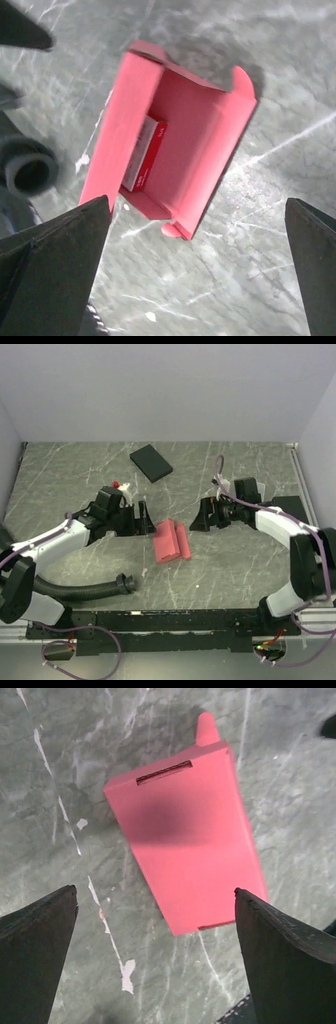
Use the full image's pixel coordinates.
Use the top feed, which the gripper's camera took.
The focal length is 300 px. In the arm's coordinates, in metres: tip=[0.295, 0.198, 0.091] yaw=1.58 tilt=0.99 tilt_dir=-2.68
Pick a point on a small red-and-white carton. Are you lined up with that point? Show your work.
Small red-and-white carton: at (144, 154)
Spot straight below the gripper: (264, 190)
Offset right in the picture ≈ -0.106 m
Offset up in the picture ≈ 0.026 m
Picture right, in the arm's axes = (cos(yaw), sin(yaw)) = (cos(1.58), sin(1.58)) = (-0.009, 1.000)
Picture up, in the arm's axes = (-sin(yaw), cos(yaw)) = (-1.000, -0.009)
Move = offset right × picture right + offset up × picture up = -0.106 × (-0.009, 1.000) + 0.026 × (-1.000, -0.009) = (-0.025, -0.106) m
New position = tip + move = (0.295, 0.198) + (-0.025, -0.106) = (0.270, 0.092) m
Length of the move = √((-0.025)² + (-0.106)²) = 0.109 m
Lined up (within 0.02 m)? 0.109 ≥ 0.02, so no
